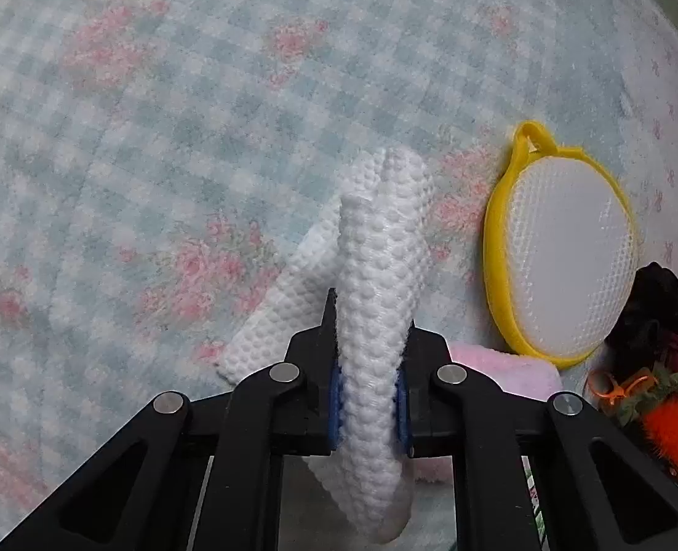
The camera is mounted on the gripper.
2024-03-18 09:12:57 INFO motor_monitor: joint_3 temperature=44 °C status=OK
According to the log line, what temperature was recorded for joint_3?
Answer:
44 °C
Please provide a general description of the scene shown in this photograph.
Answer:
A black two-fingered gripper is holding a folded, textured white cloth above a pale blue and white checked fabric with pink flowers. To the right lie an oval item with a yellow border, a pink soft item, and some black and orange objects.
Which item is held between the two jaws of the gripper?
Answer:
A textured white cloth is held between the jaws.
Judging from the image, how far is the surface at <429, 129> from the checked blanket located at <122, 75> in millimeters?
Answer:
127 mm
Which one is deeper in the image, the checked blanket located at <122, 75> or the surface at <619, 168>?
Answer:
The surface at <619, 168>
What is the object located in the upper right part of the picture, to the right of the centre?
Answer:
An oval white scrubbing pad with yellow edging and a loop
